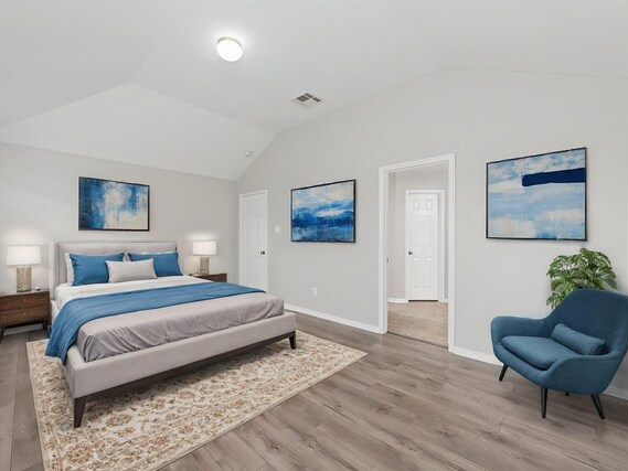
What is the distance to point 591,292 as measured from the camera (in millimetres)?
2461

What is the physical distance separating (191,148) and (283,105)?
70.2 inches

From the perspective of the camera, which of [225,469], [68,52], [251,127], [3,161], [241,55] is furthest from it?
[251,127]

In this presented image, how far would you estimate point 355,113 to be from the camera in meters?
4.27

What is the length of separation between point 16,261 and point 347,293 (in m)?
4.11

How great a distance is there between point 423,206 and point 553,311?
12.2 ft

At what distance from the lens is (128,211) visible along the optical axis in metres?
4.74

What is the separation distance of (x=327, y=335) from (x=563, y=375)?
92.2 inches

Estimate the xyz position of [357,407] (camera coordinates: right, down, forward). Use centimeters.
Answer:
(31, 126, 231)

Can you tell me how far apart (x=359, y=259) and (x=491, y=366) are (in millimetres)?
1859

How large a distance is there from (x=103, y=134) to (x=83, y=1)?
8.52 feet

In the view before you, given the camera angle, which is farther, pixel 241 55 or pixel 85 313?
pixel 241 55

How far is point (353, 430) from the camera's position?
203 centimetres

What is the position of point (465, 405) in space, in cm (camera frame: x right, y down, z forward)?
(111, 126, 237)

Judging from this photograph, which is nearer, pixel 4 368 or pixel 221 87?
pixel 4 368

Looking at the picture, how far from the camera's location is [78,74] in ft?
9.26

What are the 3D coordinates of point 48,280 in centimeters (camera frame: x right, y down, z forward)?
(-356, 61, 402)

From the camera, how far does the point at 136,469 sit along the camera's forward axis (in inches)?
63.5

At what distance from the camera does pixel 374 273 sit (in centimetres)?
411

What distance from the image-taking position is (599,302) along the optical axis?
2380 millimetres

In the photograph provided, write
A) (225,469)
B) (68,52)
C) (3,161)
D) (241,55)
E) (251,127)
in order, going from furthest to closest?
(251,127)
(3,161)
(241,55)
(68,52)
(225,469)

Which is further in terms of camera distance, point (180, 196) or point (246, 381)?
point (180, 196)

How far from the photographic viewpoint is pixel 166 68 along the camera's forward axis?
3289 mm
